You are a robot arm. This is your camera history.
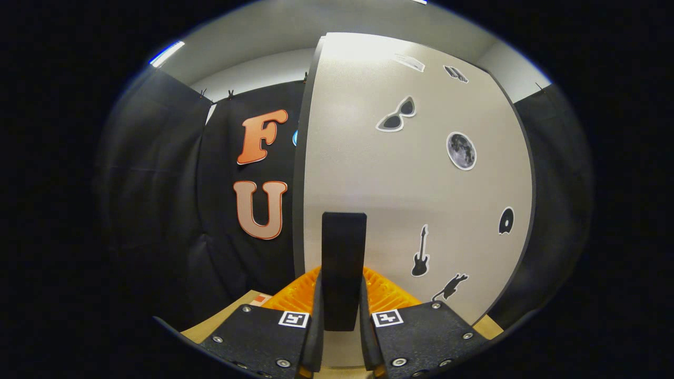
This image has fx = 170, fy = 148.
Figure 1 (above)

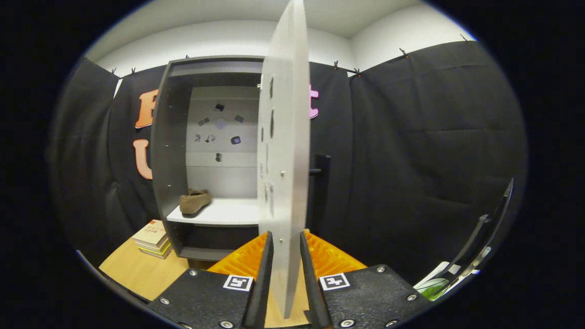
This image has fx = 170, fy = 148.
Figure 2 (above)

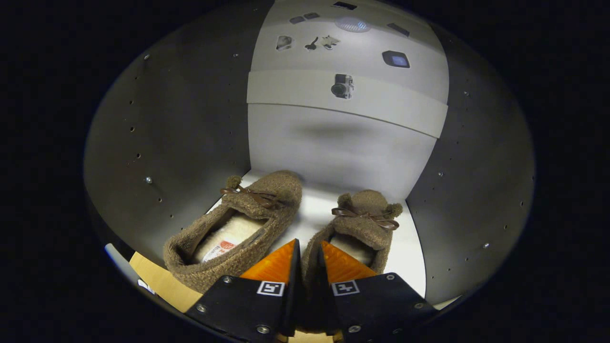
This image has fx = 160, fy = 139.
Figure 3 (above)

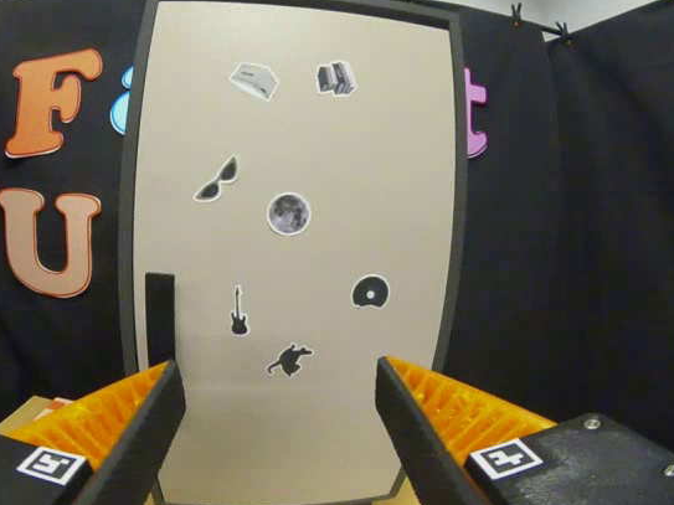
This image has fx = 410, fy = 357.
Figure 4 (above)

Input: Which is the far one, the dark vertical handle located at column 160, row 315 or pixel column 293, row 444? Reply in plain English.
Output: The more distant is pixel column 293, row 444.
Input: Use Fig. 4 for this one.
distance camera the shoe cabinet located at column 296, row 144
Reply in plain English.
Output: Around 416 mm.
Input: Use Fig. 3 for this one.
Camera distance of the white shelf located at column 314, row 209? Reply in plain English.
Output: Around 242 mm.
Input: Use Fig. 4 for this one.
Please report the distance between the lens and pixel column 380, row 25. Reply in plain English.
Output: 408 mm.
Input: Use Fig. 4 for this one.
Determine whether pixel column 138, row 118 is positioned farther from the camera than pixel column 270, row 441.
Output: no
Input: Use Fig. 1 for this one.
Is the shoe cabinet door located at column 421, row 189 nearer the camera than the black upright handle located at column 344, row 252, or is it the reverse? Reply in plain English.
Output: The black upright handle.
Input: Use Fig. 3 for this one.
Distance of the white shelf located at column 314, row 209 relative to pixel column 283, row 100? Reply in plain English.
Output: It's about 208 mm.
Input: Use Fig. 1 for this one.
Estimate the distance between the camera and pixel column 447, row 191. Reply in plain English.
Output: The depth is 162 mm.
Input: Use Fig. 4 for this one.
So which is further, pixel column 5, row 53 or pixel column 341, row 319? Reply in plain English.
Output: Pixel column 5, row 53 is the farther one.
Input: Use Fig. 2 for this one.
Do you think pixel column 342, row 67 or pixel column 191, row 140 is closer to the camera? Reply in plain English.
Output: Pixel column 191, row 140 is nearer.
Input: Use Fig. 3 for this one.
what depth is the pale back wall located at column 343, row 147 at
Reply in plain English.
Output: Close to 247 mm.
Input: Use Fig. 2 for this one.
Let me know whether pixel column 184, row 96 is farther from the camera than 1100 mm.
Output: no
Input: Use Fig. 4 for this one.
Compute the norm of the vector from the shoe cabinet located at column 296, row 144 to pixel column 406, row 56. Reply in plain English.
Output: Around 184 mm, point to point.
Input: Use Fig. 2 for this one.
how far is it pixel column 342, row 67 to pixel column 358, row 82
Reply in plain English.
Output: Around 215 mm.
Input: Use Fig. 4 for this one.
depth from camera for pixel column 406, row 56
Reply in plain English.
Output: About 422 mm.
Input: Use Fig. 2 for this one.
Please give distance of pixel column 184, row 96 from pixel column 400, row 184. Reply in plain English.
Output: approx 1256 mm
